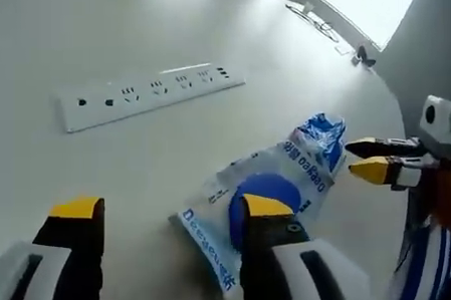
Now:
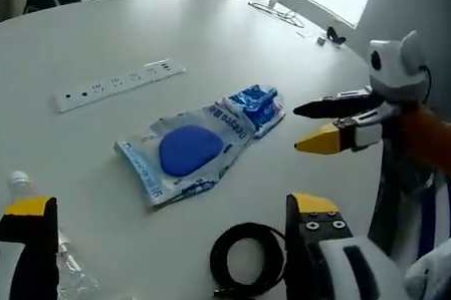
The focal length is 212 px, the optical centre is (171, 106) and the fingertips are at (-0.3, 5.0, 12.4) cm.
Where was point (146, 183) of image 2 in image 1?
[217, 275]
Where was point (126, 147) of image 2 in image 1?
[188, 219]
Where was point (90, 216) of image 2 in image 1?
out of view
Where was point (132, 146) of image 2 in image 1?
[195, 215]
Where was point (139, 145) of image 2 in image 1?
[204, 212]
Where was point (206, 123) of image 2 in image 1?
[282, 168]
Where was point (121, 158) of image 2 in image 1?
[177, 232]
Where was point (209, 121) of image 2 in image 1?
[285, 165]
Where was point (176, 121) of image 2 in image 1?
[249, 166]
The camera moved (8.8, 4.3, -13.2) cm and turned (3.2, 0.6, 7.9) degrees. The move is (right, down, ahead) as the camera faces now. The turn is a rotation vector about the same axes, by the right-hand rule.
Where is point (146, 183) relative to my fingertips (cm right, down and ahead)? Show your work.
Same point in image 1: (217, 275)
Lens distortion: too large to triangulate
Depth by eye ~ 25.4 cm
Right of the camera ~ -3.2 cm
Down from the camera ~ 9.6 cm
From the fingertips = (right, down, depth) - fingertips = (-3.2, 9.6, 25.4) - (-0.3, 5.0, 12.4) = (-2.9, 4.6, 13.0) cm
If I closed now, would that point be between the fingertips? no
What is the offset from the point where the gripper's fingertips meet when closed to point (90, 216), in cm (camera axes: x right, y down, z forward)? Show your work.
Same point in image 1: out of view, so can't triangulate
Depth by eye ~ 22.8 cm
Right of the camera ~ -10.2 cm
Down from the camera ~ 13.8 cm
From the fingertips = (right, down, depth) - fingertips = (-10.2, 13.8, 22.8) - (-0.3, 5.0, 12.4) = (-9.9, 8.8, 10.4) cm
If I closed now, would that point be between the fingertips? no
